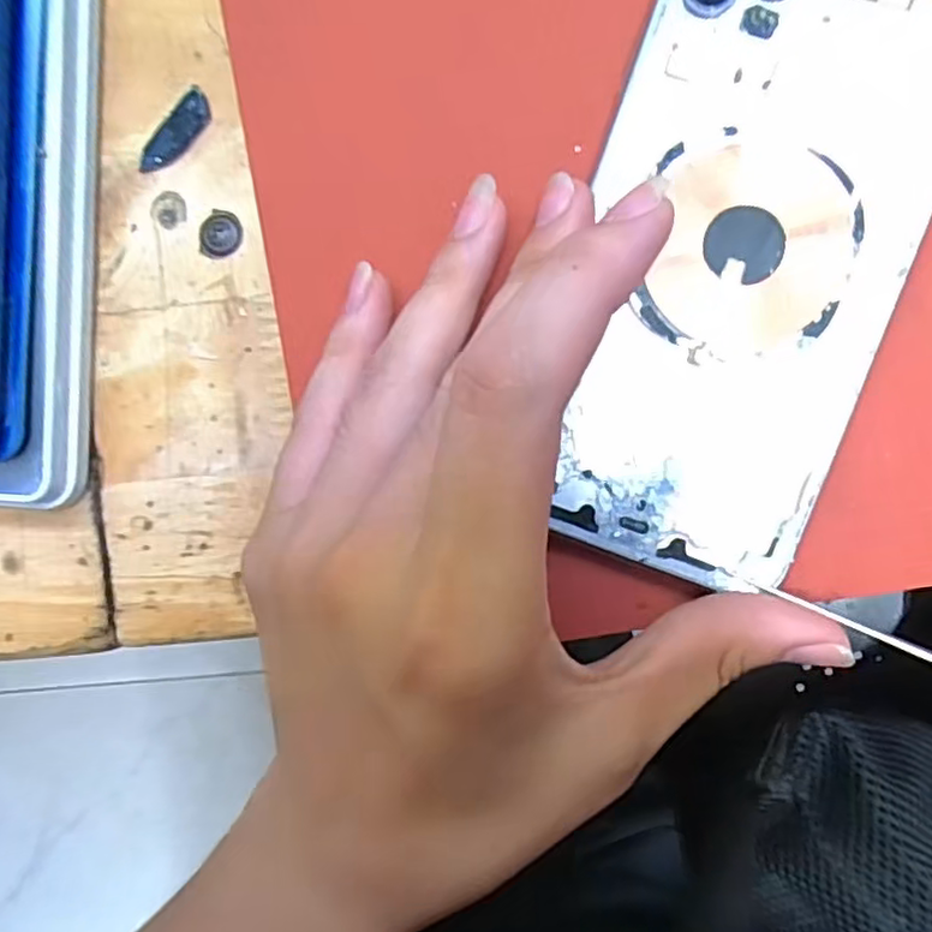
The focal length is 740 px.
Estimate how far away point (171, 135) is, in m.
0.20
